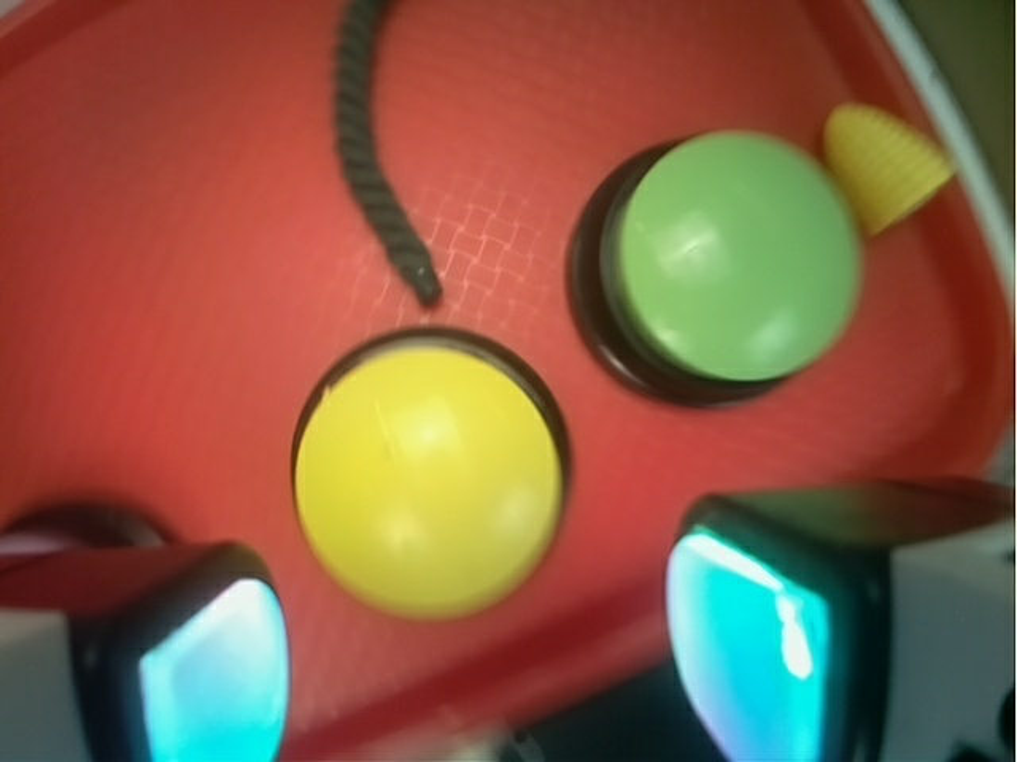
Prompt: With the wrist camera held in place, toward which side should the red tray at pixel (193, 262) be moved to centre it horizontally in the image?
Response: Right

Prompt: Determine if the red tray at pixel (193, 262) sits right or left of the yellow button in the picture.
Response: Left

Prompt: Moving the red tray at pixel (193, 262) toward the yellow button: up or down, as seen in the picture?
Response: Down

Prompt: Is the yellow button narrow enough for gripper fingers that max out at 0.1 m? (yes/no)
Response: Yes

